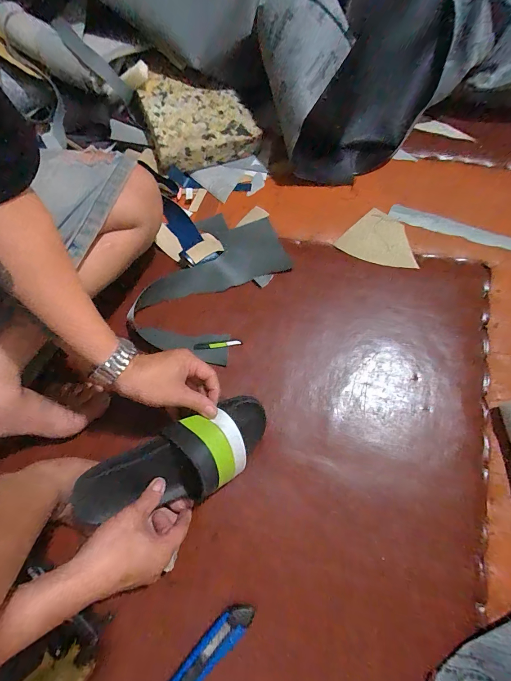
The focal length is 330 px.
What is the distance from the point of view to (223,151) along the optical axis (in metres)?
0.652

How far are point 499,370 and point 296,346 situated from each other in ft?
1.035

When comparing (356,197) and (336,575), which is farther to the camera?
(356,197)

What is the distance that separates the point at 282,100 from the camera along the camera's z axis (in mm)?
610

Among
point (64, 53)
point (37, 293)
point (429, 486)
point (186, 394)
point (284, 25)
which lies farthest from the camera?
point (64, 53)

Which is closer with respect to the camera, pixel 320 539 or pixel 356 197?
pixel 320 539

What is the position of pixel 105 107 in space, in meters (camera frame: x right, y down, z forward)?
(-0.294, -0.457, 0.638)

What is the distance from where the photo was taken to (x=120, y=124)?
0.655 m

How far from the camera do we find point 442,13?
0.583m

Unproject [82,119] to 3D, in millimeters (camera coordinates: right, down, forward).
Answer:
(-349, -444, 654)

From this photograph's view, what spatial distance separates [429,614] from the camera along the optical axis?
39.8 centimetres

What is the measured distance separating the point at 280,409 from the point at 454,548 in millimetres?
288

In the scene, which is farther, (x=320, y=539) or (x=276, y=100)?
(x=276, y=100)

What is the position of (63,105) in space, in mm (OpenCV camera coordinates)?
(-375, -460, 636)

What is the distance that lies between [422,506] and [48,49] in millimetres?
977

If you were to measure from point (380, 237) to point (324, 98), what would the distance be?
268 mm

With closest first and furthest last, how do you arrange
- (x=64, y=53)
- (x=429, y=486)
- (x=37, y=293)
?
(x=37, y=293)
(x=429, y=486)
(x=64, y=53)

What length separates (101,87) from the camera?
2.022 feet

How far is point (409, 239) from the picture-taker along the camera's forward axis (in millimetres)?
599

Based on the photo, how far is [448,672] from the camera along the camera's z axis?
0.373 metres

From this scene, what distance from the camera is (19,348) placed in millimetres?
426

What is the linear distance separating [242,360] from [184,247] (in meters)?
0.253

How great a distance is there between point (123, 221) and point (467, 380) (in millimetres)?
569
